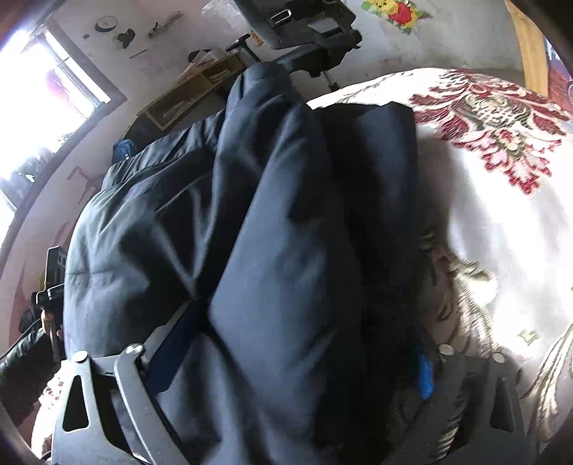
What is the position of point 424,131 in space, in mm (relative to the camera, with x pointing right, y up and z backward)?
(138, 112, -172)

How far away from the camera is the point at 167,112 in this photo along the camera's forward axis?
80.6cm

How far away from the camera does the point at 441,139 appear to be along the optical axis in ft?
0.51

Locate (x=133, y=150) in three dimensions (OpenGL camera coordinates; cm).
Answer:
(-65.1, 38.5, -69.6)

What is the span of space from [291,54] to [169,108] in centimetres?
63.5

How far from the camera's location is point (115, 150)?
72.8 cm

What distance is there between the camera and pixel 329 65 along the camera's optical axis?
0.69 meters

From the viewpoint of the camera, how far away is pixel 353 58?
3.661 feet

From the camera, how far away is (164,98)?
77.3 cm

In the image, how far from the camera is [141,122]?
68.3cm

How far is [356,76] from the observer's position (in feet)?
4.06

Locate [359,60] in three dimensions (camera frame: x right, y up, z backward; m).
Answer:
(0.512, 1.304, -1.114)

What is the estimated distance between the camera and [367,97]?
260mm
